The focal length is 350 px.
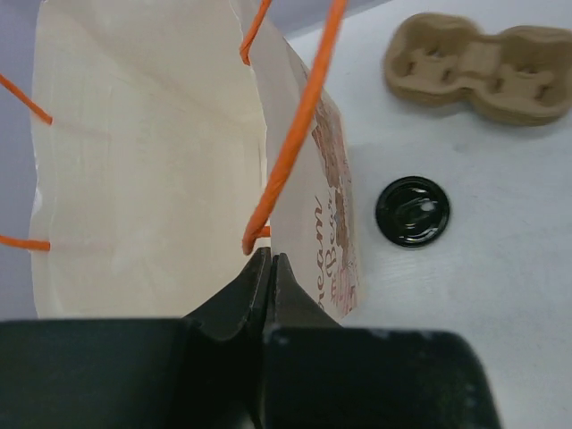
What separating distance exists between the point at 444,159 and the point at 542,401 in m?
0.296

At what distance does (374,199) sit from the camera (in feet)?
1.572

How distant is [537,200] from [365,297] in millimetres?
237

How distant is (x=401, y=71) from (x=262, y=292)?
0.448 meters

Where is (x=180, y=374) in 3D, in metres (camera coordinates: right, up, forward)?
(-0.010, -0.016, 0.035)

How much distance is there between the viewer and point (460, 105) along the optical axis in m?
0.468

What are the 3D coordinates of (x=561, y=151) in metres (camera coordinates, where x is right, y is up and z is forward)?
(0.335, 0.081, 0.419)

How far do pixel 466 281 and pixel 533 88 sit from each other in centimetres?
24.3

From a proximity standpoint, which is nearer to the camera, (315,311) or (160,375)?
(160,375)

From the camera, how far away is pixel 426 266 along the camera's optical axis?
17.32 inches

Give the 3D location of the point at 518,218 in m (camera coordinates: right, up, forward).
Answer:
(0.282, 0.000, 0.419)

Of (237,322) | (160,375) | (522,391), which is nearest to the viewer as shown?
(160,375)

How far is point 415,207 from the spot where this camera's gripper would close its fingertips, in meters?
0.351

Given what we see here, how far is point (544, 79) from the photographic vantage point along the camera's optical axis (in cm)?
41.1

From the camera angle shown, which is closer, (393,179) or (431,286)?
(431,286)

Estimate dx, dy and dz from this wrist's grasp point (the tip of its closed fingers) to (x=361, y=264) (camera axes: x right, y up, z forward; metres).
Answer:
(0.107, -0.044, 0.315)

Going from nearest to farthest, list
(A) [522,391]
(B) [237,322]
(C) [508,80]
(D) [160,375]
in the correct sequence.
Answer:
(D) [160,375], (B) [237,322], (A) [522,391], (C) [508,80]

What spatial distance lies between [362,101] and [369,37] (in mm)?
108

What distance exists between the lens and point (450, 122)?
0.468 metres

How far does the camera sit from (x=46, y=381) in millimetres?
30

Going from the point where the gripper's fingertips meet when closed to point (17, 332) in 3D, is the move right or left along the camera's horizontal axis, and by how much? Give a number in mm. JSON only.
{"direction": "left", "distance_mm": 20}

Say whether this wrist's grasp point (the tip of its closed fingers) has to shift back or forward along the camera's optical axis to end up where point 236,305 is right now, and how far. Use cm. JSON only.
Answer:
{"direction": "back", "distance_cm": 6.2}

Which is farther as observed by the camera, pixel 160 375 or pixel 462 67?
pixel 462 67

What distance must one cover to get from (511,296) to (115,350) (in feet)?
1.549

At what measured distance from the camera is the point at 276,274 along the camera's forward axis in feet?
0.367

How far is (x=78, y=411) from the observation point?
0.094ft

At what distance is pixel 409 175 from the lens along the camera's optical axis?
0.470 metres
